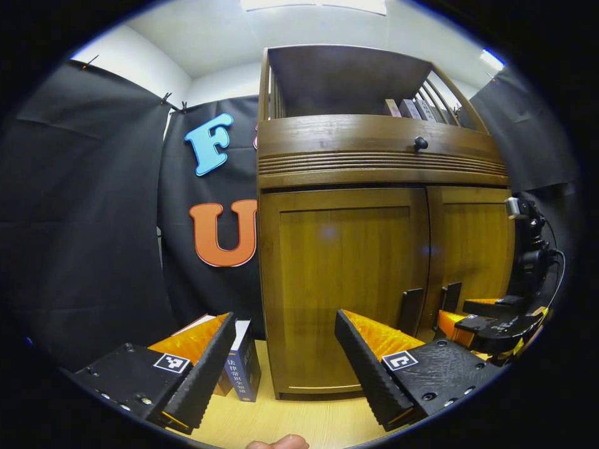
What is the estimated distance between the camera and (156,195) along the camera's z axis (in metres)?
0.655

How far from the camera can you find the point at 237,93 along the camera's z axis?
2.999ft

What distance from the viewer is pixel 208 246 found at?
72.5 centimetres

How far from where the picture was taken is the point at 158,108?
23.14 inches

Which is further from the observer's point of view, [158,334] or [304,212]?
[158,334]

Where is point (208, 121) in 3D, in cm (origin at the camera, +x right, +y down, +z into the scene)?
(-43.5, -57.7, 78.1)

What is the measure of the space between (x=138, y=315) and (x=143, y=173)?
24.61 inches

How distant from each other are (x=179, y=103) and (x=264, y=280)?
1.196m

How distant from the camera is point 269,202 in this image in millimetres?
293

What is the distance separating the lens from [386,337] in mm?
94

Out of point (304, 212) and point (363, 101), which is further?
point (363, 101)

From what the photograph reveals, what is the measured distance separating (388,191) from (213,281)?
726 millimetres

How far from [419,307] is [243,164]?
0.782 meters

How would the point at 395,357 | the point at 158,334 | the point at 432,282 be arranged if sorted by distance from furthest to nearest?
the point at 158,334 > the point at 432,282 > the point at 395,357

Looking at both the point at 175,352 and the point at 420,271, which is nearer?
the point at 175,352

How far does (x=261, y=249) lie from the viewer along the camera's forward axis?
0.960 feet

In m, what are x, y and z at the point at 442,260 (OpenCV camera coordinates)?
(0.244, 0.069, 0.272)

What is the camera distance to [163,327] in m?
0.581

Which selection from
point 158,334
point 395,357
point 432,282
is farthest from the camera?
point 158,334

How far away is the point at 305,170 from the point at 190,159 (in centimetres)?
72.4

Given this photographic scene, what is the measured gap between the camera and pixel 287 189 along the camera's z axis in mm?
295

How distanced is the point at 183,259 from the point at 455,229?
87.9cm

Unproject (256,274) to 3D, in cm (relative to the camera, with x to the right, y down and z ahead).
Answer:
(-15.8, 21.3, 70.8)
